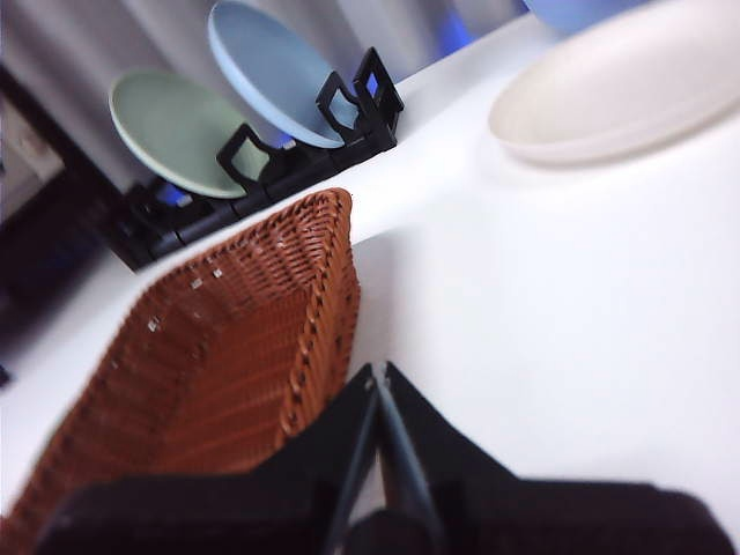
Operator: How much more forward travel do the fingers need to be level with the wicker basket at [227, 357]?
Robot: 0.24 metres
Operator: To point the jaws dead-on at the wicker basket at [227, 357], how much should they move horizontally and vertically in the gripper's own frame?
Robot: Left by 0.11 metres, down by 0.13 metres
